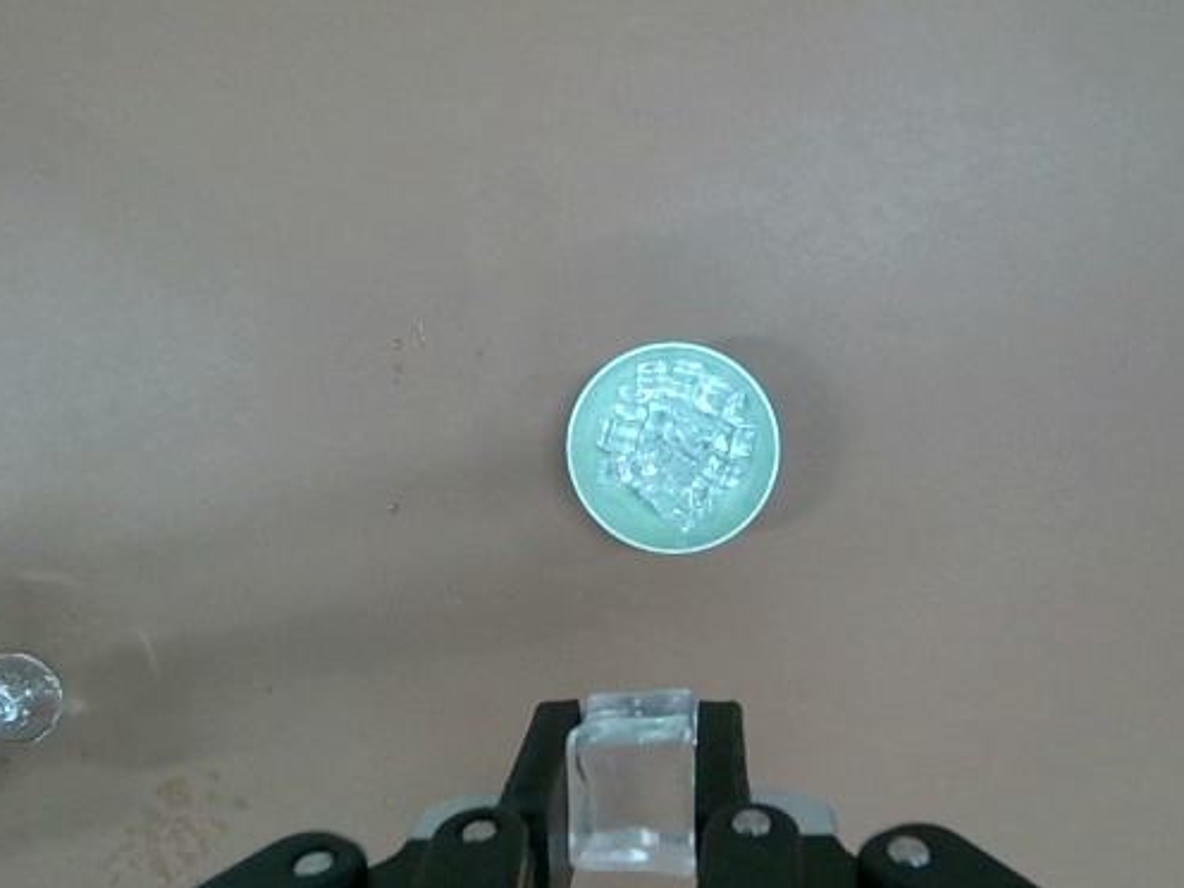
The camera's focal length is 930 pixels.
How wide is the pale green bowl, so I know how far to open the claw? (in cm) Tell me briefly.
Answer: Probably around 13.6 centimetres.
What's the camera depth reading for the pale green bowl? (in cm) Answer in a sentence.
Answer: The depth is 60.6 centimetres.
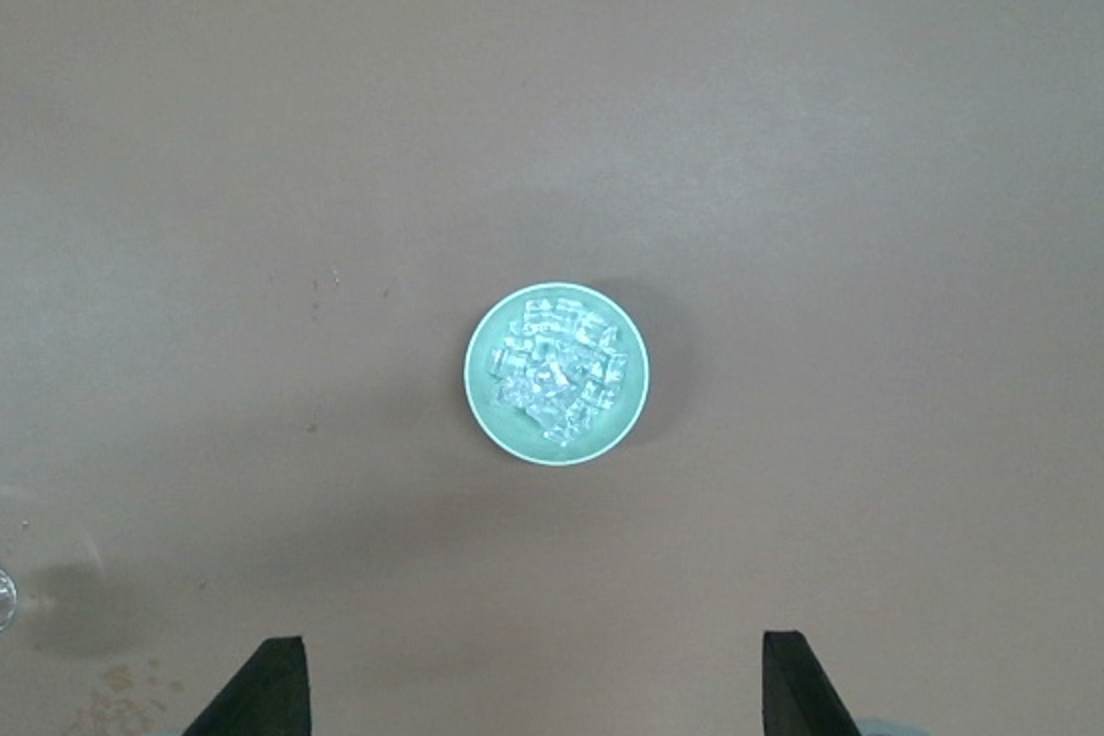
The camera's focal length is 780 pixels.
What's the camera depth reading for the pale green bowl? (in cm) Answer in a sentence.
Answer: The depth is 58.1 centimetres.
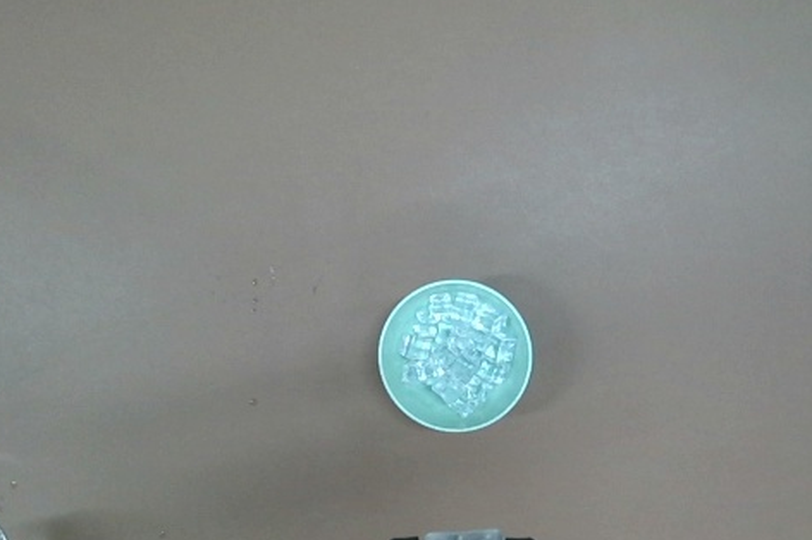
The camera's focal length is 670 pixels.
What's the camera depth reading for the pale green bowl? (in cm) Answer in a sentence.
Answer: The depth is 59.8 centimetres.
